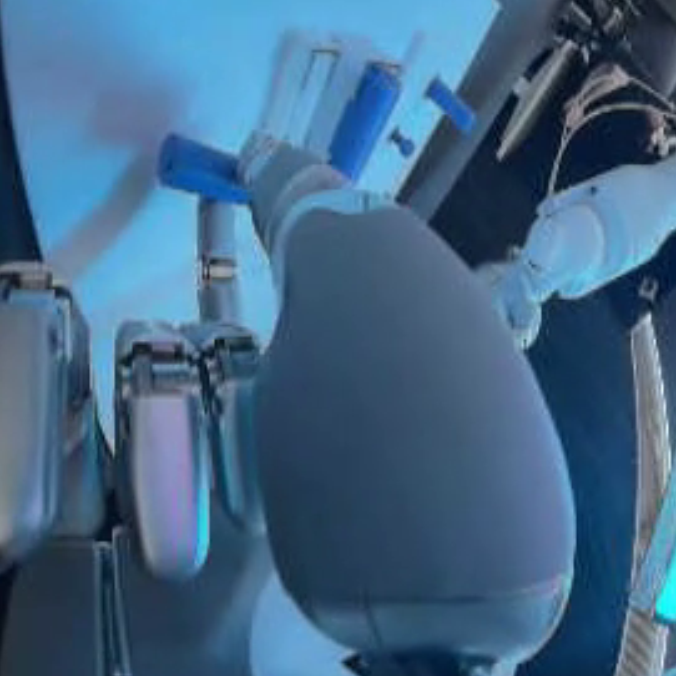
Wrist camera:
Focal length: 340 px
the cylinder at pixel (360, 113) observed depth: 157 millimetres
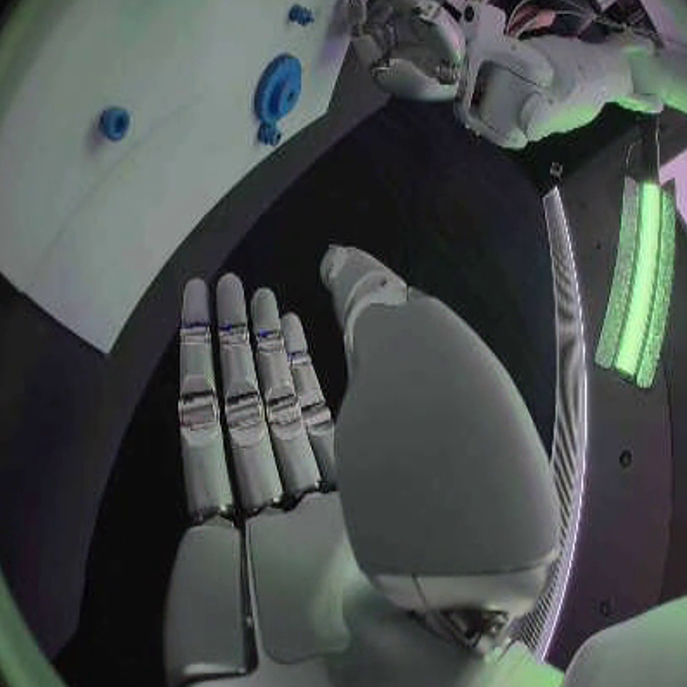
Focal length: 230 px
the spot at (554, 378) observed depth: 1346 millimetres
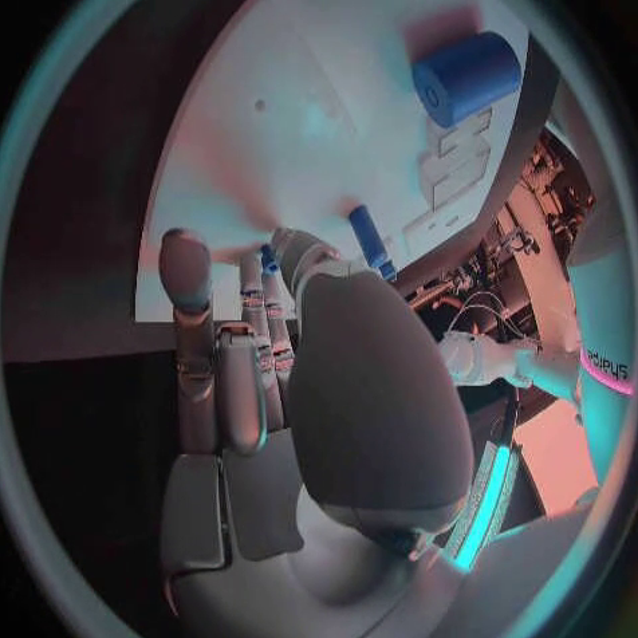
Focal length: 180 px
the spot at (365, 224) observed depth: 124 millimetres
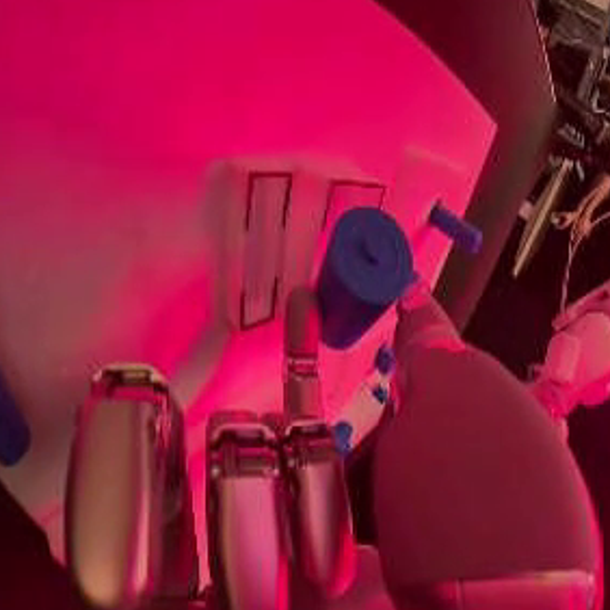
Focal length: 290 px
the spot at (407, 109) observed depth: 152 millimetres
